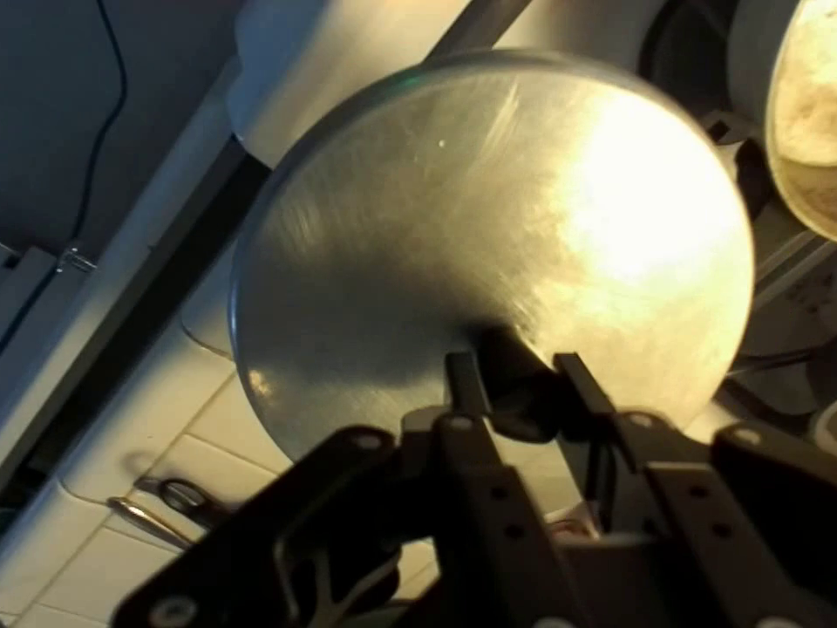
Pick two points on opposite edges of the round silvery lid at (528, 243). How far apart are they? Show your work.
Actual span ≈ 14.1 cm
Opposite edges: (233, 268), (748, 225)
Span in the image = √((748 − 233)² + (268 − 225)²) = 517 px
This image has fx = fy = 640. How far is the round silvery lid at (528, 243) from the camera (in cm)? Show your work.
Depth = focal length × actual span ÷ span in the image = 640 × 14.1 ÷ 517 = 17.5 cm
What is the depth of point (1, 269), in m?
1.162
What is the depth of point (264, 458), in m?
0.408
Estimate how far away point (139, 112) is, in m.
1.164
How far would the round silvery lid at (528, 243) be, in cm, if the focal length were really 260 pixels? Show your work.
Depth = focal length × actual span ÷ span in the image = 260 × 14.1 ÷ 517 = 7.1 cm
